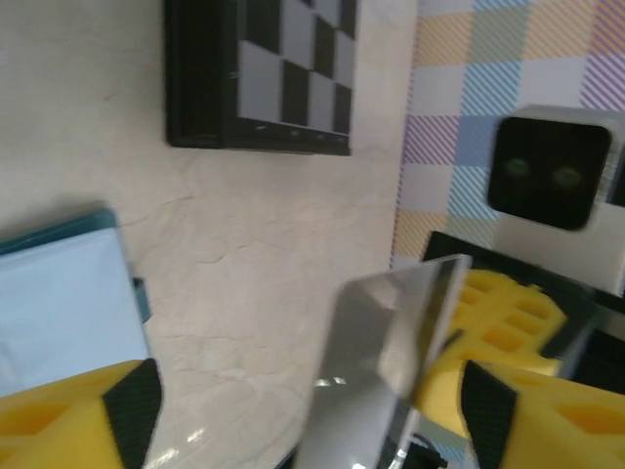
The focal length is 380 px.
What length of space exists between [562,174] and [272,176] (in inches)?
8.72

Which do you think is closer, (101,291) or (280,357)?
(101,291)

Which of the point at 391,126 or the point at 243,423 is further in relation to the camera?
the point at 391,126

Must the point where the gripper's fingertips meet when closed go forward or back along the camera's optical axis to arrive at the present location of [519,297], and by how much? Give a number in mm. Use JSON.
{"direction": "forward", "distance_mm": 41}

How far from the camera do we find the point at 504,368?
0.082 metres

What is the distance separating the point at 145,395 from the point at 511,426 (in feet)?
0.252

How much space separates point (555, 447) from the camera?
6.0 centimetres

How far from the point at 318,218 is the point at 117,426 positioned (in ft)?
1.129

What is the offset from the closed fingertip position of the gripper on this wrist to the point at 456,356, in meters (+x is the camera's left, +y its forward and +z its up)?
(-0.042, 0.015, 0.001)

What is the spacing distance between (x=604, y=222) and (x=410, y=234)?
0.589 m

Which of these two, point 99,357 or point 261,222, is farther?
point 261,222

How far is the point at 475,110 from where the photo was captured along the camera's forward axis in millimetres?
663

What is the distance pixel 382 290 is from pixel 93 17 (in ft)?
0.619

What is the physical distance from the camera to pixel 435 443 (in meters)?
0.734

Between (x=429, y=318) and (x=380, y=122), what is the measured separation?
48.9cm

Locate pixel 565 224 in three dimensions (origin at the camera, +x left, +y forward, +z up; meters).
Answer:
(-0.102, 0.150, 0.005)

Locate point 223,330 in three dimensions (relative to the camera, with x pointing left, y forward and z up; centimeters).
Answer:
(6.4, 29.3, -7.3)

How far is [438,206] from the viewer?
70.1 cm

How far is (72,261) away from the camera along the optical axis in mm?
170

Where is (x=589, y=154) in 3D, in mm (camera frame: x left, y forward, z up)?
(-101, 135, 29)

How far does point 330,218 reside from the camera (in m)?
0.436

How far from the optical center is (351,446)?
90 mm

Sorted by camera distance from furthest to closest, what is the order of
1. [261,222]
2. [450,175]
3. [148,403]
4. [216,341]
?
[450,175]
[261,222]
[216,341]
[148,403]

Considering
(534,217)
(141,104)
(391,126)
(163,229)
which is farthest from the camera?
(391,126)

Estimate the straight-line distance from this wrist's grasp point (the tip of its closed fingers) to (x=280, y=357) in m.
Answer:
0.301

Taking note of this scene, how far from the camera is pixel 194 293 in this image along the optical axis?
262 millimetres

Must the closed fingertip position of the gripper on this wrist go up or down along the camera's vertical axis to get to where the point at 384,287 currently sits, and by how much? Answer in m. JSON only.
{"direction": "up", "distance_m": 0.024}
